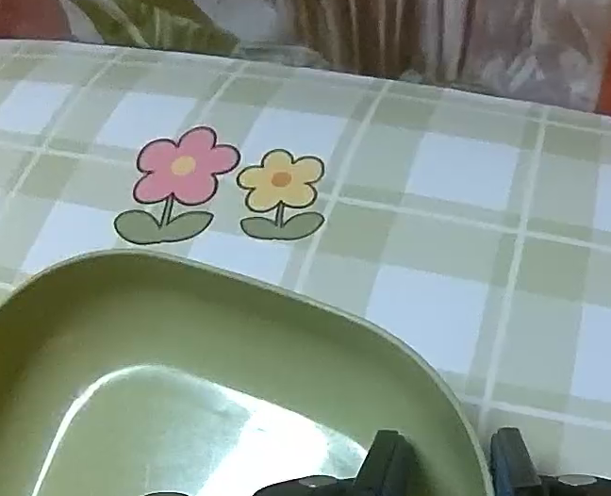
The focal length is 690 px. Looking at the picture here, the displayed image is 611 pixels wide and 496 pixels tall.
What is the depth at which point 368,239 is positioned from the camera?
0.23 m

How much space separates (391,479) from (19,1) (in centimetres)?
35.7

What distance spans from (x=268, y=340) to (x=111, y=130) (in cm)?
16.1

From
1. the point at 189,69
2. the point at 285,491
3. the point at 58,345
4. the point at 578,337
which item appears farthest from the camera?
the point at 189,69

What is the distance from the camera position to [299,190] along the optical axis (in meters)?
0.25

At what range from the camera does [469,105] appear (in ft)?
0.88

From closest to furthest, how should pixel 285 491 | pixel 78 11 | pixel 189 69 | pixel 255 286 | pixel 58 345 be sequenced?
pixel 285 491 < pixel 255 286 < pixel 58 345 < pixel 189 69 < pixel 78 11

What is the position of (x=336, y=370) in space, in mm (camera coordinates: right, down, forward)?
(6, 26, 152)

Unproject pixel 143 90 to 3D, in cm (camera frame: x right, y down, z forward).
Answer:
(-7.2, -6.7, 29.6)

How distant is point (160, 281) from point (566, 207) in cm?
14.1

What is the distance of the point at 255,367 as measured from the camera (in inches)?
6.31

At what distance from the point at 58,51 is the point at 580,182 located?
255mm

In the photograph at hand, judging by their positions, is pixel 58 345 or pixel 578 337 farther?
pixel 578 337

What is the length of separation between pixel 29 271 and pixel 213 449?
0.13 m

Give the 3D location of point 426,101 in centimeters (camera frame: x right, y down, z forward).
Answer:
(4.7, -5.9, 27.4)

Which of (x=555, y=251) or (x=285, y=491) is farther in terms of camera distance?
(x=555, y=251)

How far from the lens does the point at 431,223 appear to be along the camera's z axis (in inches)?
9.22

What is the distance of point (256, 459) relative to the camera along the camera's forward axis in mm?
155

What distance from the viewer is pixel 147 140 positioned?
0.28 metres

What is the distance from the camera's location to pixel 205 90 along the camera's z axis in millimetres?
291

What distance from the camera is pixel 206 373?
16.5 cm

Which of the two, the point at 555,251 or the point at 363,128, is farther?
the point at 363,128

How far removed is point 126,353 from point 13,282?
0.338ft
